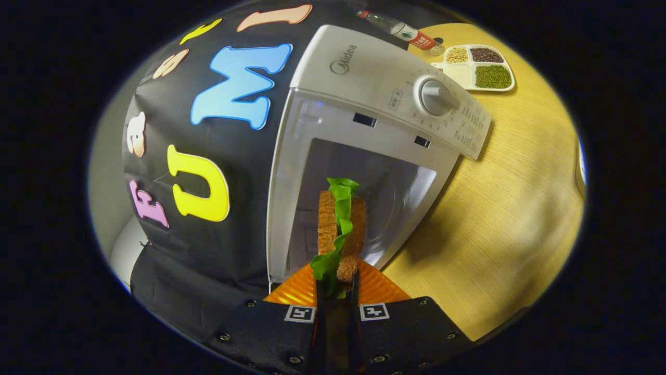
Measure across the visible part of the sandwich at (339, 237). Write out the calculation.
True size ≈ 3.5 cm
Edge pixels: (317, 235), (363, 241)
Size in pixels = √((363 - 317)² + (241 - 235)²) = 46 px
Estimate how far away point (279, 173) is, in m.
0.14
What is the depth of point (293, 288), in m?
0.08
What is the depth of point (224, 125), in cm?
37.6
